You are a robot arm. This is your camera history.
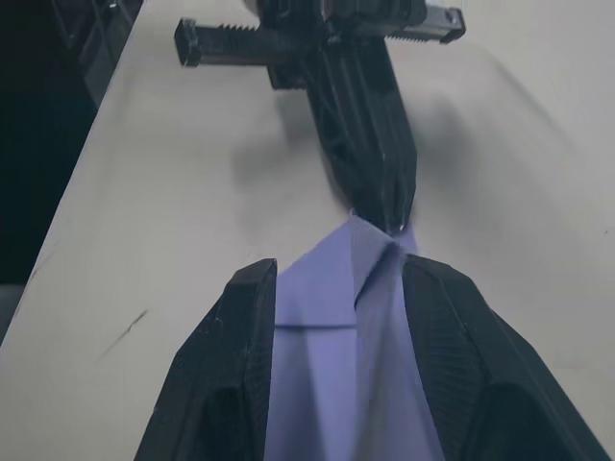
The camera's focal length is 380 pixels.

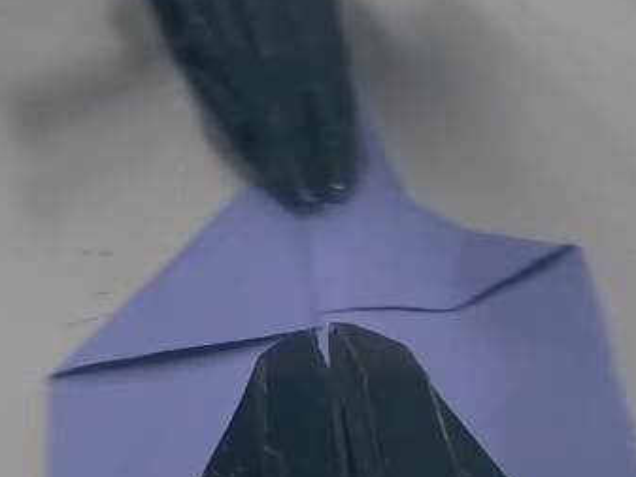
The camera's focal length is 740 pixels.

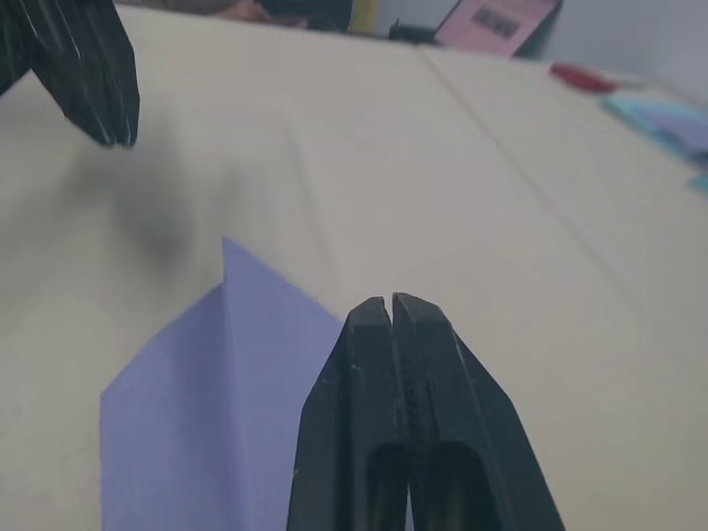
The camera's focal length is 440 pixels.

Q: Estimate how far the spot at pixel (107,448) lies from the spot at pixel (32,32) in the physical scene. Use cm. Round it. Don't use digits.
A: Fourteen centimetres
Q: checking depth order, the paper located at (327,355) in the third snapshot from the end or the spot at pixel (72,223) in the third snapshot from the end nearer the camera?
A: The paper located at (327,355) in the third snapshot from the end
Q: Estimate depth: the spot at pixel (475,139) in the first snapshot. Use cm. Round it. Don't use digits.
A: Eighteen centimetres
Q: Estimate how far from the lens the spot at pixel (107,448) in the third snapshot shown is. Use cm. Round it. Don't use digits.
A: Fourteen centimetres
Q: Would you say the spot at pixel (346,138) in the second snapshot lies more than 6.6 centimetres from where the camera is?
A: Yes
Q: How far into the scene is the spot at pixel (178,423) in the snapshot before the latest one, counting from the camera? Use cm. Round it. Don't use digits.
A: Eleven centimetres
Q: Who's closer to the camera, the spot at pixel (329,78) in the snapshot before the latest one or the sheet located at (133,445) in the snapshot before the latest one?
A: The sheet located at (133,445) in the snapshot before the latest one
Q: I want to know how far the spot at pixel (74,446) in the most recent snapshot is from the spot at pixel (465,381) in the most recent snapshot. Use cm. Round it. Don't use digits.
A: Fourteen centimetres
